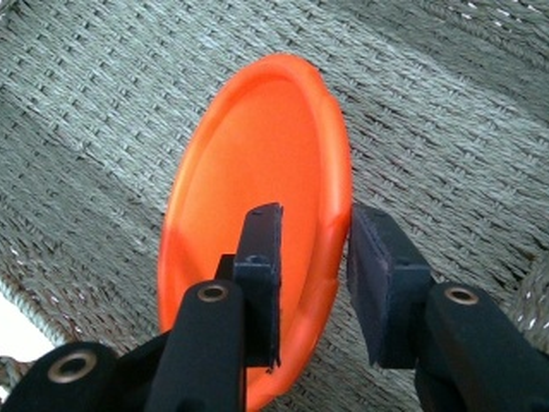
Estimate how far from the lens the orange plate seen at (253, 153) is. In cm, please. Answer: 18.4 cm
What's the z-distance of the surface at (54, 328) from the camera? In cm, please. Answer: 15.7 cm
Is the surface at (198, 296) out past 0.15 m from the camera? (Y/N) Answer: N
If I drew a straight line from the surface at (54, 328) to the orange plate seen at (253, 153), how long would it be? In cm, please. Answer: 11.6 cm
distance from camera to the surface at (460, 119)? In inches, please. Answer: 8.2 in
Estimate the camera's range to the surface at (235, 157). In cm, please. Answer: 19.3 cm
